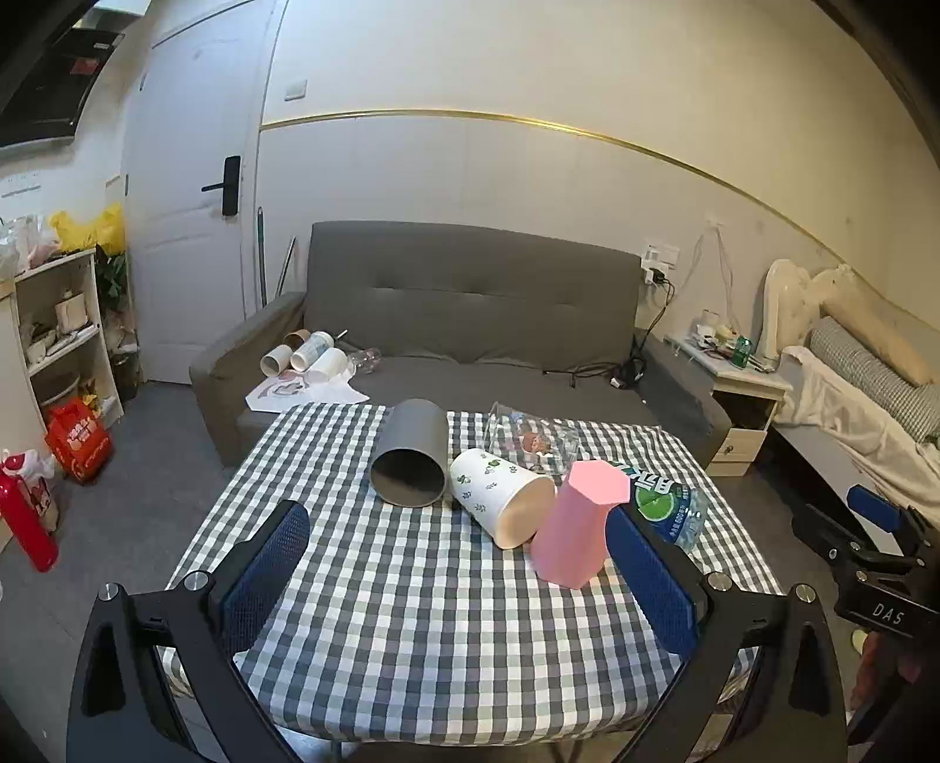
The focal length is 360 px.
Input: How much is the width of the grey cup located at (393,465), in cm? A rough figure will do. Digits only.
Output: 7
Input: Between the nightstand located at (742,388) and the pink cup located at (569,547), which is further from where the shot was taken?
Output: nightstand
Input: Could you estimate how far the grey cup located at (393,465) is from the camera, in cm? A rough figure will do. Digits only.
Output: 37
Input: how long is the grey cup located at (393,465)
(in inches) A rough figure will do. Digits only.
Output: 4
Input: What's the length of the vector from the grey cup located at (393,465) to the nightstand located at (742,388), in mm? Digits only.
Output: 1255
